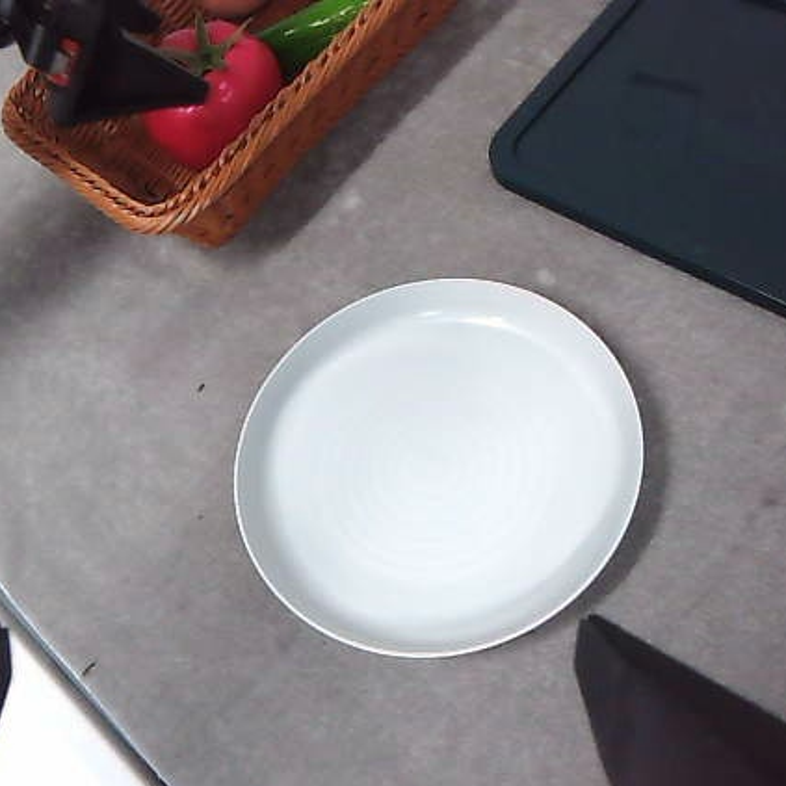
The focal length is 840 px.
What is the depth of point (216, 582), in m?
0.410
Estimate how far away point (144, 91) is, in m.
0.414
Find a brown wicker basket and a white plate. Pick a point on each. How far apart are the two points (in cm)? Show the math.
Brown wicker basket: at (288, 125), depth ≈ 44.5 cm
White plate: at (437, 474), depth ≈ 38.9 cm
Offset in the image plane ≈ 19.6 cm
Depth offset = 44.5 - 38.9 = 5.6 cm
Distance = √(offset in the image plane² + depth offset²) = √(19.6² + 5.6²) = 20.4 cm
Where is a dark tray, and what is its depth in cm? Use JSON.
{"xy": [701, 129], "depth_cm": 41.4}
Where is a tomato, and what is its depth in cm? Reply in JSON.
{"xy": [238, 65], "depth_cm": 46.1}
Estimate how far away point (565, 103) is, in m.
0.450
